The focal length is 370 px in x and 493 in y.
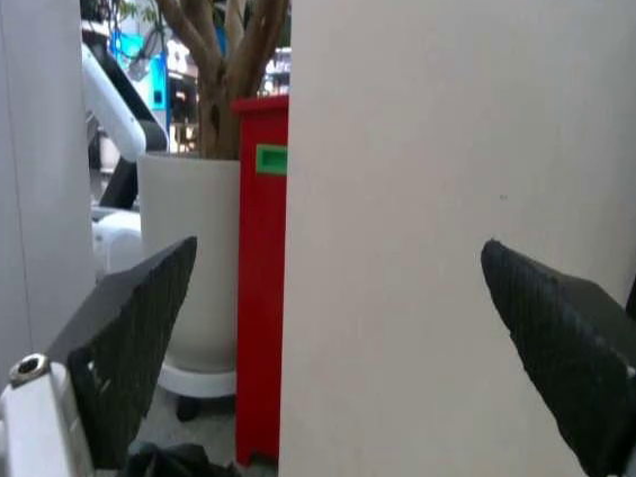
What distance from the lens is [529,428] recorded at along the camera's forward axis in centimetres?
44.3

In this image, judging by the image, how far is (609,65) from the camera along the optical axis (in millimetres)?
379

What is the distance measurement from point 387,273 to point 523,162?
0.184 metres

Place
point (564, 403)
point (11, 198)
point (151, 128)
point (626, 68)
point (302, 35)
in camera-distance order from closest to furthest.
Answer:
point (564, 403), point (626, 68), point (302, 35), point (11, 198), point (151, 128)

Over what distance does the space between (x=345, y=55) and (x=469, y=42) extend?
0.146 m

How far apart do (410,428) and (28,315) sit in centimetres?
77.2

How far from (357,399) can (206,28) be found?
30.73 inches

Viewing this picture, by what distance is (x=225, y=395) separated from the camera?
0.912 meters

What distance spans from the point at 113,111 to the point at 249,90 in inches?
38.78

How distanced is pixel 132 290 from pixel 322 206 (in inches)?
16.50

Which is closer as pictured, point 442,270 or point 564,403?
point 564,403

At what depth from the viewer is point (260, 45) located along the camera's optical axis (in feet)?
2.972

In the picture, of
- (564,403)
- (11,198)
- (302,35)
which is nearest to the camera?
(564,403)

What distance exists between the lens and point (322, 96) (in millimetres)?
486

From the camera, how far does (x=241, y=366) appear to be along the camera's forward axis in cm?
74.6

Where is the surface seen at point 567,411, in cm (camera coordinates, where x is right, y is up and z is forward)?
(6.1, -3.2, 9.0)

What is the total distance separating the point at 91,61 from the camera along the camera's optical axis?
5.064 feet

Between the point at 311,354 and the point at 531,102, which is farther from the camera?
the point at 311,354

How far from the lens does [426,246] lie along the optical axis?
1.518ft

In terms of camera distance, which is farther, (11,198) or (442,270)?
(11,198)

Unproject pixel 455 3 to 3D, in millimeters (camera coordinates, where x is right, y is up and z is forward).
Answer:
(156, 199, 421)

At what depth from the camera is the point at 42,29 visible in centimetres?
71.8

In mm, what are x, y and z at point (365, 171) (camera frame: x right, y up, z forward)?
(62, 65, 479)
